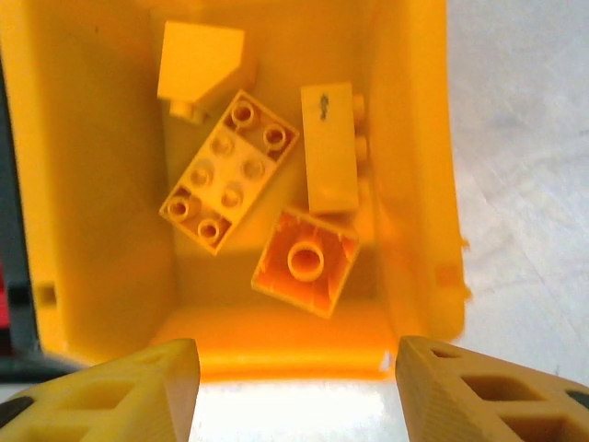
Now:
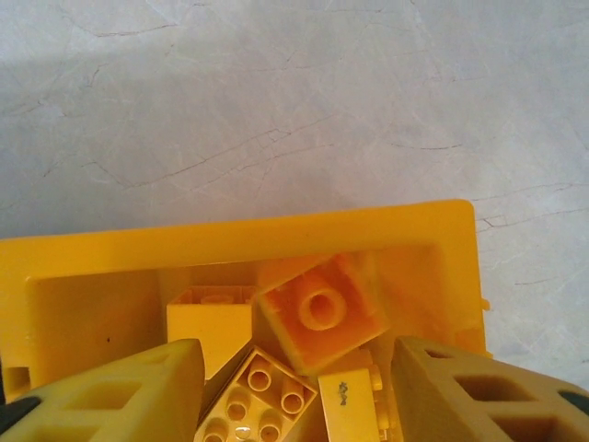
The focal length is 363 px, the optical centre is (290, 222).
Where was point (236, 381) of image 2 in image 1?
[222, 122]
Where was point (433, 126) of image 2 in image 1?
out of view
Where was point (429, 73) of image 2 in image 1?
out of view
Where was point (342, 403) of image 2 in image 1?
[322, 117]
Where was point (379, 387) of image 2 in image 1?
[360, 106]
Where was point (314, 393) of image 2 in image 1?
[297, 134]
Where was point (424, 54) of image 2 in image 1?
out of view
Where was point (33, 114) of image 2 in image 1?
out of view
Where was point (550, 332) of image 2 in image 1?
[547, 102]
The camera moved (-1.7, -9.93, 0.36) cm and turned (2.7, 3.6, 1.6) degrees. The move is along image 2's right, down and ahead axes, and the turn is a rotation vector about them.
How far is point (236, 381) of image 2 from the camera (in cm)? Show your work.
Match in image 1: (222, 122)
Lens distortion: small
Corrected for the turn = (222, 122) rotated by (-2.7, -3.6, -1.6) degrees = (196, 141)
Shift in y = 141 - 381 = -240 px
Pixels from centre = 141 - 222 = -81 px
Depth = (focal length * move down - pixels from centre * move ahead) / shift = (363 * (-9.93) - (-81) * 0.36) / (-240) = (-3604.59 - (-29.16)) / (-240) = -3575.43 / (-240) = 14.9 cm
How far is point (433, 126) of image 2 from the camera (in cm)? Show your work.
Match in image 1: out of view, so can't triangulate
Estimated depth: about 16.0 cm
